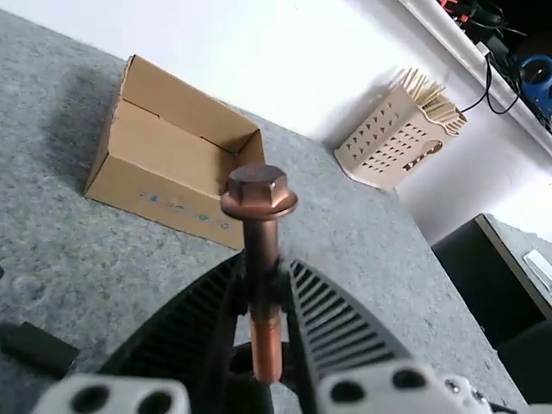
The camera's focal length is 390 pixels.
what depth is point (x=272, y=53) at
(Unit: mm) 504 millimeters
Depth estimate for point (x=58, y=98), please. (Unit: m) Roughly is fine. 0.34 meters
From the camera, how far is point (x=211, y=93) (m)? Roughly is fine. 0.52 meters
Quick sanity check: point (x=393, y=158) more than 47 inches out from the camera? no
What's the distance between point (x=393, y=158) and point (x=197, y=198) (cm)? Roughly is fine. 43 centimeters
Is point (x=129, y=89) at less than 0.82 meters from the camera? yes
